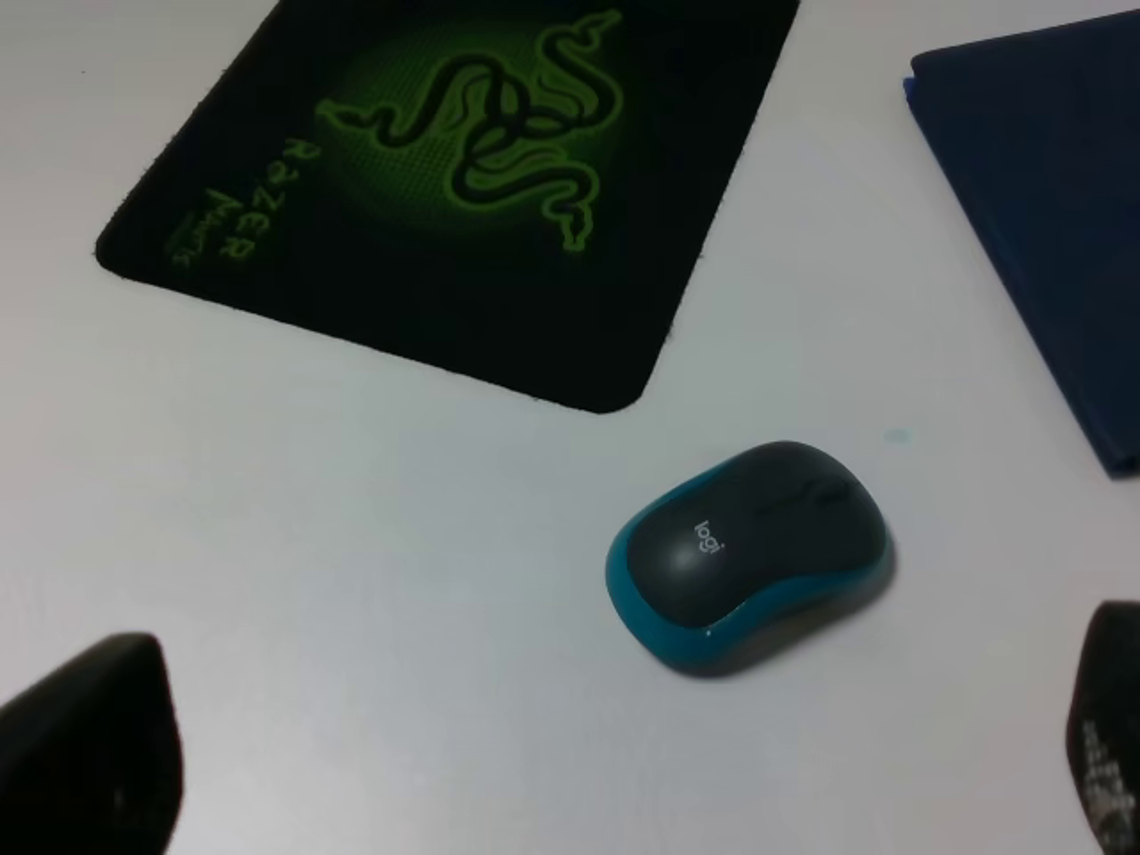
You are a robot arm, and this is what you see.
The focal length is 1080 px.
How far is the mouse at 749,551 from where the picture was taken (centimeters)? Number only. 33.7
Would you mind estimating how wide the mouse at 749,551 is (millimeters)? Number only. 54
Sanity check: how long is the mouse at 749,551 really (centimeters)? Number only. 9.3
